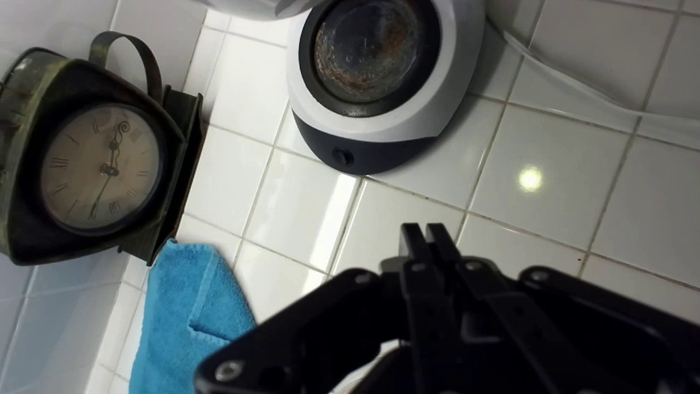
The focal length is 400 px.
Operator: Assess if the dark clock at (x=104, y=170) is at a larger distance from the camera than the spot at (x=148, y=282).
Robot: No.
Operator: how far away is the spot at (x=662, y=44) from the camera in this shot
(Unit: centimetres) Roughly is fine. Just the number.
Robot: 36
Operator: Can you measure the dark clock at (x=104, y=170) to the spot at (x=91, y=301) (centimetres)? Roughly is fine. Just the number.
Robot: 19
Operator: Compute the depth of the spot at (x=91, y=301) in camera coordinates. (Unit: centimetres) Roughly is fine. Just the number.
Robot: 49
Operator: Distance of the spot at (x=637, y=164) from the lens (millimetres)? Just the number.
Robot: 355
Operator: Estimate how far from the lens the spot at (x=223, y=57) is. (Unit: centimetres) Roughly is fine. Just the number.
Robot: 49
